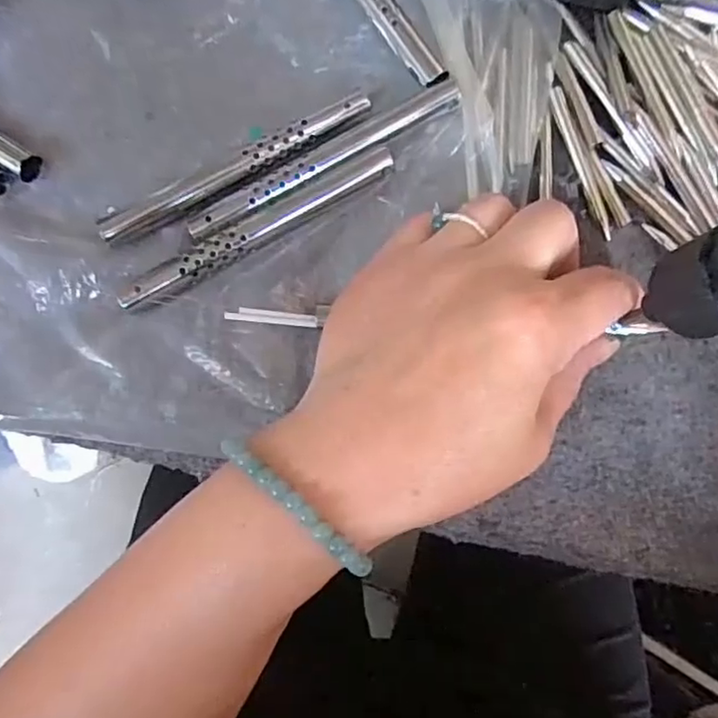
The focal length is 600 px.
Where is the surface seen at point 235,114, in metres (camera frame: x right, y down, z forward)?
(-0.048, -0.095, 0.231)

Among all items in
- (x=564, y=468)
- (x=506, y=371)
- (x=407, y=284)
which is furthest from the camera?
(x=564, y=468)

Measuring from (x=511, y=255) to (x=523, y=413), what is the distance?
48 mm

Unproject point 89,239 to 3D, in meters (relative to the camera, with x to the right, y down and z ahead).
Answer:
(-0.099, -0.044, 0.220)

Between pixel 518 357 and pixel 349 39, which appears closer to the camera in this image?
pixel 518 357

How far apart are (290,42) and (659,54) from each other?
5.52 inches

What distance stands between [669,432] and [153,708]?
201 mm

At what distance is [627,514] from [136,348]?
0.188 meters

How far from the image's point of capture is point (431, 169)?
0.726 feet

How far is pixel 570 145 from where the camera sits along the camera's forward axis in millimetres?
225

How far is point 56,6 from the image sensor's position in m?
0.232

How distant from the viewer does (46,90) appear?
0.746 feet

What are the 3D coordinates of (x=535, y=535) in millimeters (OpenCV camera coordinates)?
(64, 64, 217)

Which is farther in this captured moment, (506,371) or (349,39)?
(349,39)

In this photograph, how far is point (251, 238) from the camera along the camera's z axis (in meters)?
0.213

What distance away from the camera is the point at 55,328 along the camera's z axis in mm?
220

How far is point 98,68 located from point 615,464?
0.806 feet

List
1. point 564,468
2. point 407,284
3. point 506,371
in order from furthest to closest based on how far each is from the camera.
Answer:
point 564,468 > point 407,284 > point 506,371

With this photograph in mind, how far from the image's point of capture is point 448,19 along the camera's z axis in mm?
222

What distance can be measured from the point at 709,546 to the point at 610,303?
4.29 inches

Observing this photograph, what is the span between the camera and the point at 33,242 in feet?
0.716

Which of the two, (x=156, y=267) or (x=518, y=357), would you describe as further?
(x=156, y=267)

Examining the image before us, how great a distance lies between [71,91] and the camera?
0.227m
